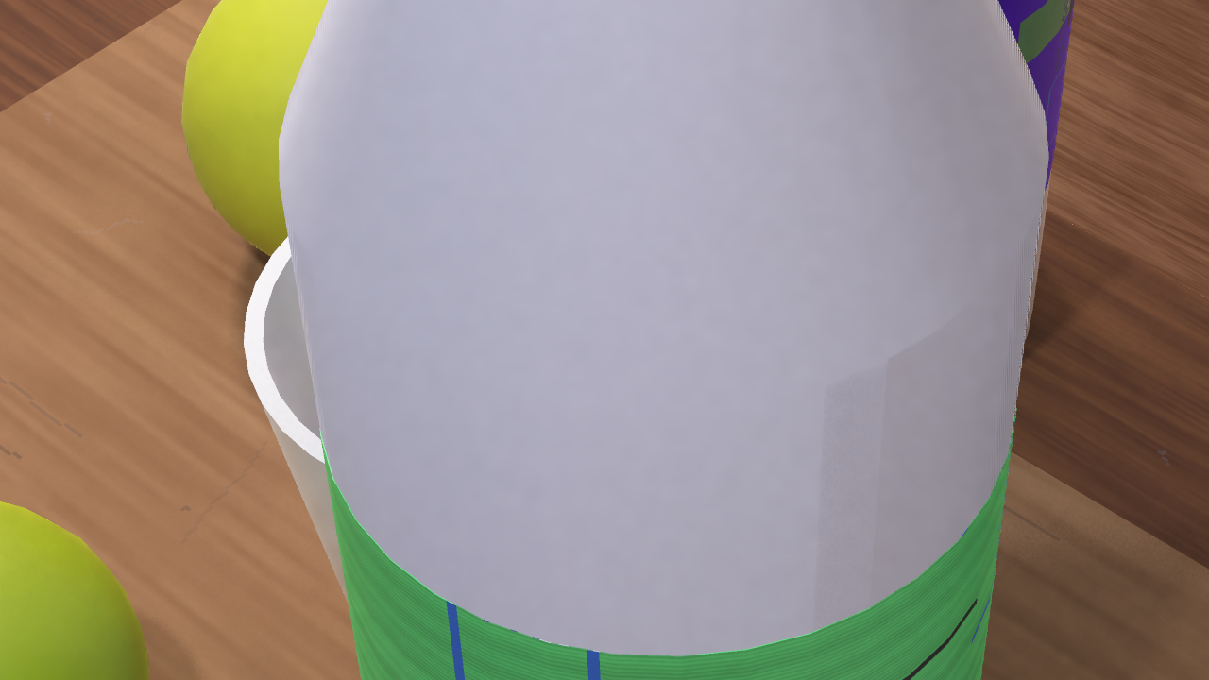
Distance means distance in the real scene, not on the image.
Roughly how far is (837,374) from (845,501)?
1.8cm

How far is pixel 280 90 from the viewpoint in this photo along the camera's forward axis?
1.492 feet

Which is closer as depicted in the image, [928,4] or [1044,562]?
[928,4]

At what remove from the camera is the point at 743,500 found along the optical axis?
0.738 feet

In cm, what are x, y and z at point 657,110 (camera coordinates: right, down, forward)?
(0.4, -1.9, 20.5)

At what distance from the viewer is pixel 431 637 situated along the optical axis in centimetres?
25.4

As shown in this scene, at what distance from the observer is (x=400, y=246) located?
219 mm

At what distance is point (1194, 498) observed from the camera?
1.475 ft

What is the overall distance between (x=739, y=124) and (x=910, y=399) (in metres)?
0.035

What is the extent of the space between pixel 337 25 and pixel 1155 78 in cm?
65.2

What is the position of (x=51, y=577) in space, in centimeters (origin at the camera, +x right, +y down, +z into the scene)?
(-8.5, 3.7, 37.7)

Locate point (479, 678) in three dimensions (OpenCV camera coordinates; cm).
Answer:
(-1.3, 3.5, 25.3)

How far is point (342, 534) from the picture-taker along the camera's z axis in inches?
10.42

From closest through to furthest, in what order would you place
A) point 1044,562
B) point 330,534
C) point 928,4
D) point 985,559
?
1. point 928,4
2. point 985,559
3. point 330,534
4. point 1044,562

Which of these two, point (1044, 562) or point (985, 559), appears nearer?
point (985, 559)

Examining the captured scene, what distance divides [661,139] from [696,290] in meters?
0.014

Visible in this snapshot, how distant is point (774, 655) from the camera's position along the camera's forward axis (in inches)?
9.57

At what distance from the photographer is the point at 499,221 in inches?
8.35

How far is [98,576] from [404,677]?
135mm

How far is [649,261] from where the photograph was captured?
210 millimetres

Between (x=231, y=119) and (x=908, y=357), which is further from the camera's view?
(x=231, y=119)

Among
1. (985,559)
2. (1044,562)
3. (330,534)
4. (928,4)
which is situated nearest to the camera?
(928,4)

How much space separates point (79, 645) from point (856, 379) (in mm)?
191
